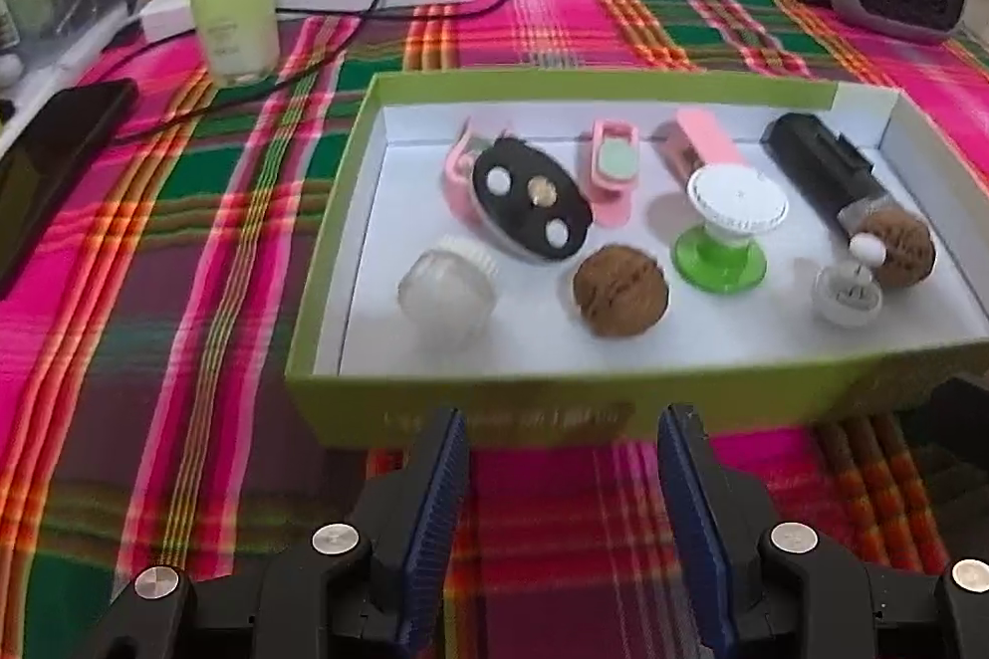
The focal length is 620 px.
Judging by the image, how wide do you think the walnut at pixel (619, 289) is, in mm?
Approximately 29 mm.
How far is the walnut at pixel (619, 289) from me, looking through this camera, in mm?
About 174 mm from the camera.
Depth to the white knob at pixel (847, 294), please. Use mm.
Roughly 186 mm.
